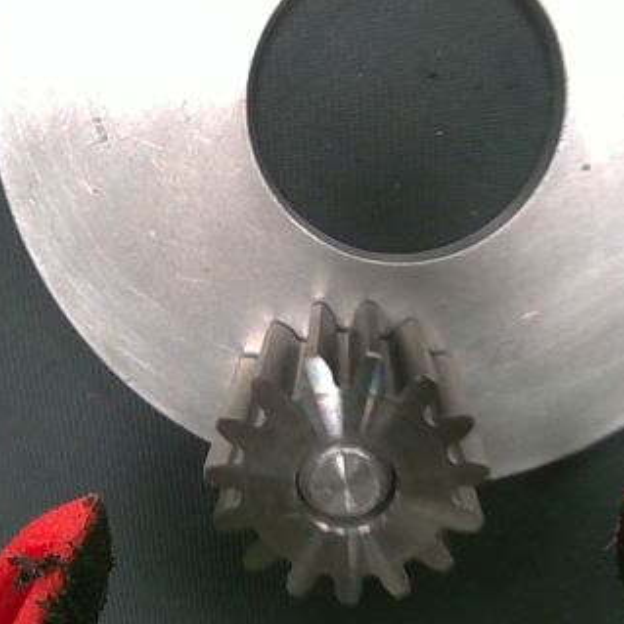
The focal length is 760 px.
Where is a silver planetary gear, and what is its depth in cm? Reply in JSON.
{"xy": [347, 454], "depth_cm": 10.8}
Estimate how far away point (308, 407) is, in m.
0.107
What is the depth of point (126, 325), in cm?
13.3
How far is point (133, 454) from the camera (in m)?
0.149
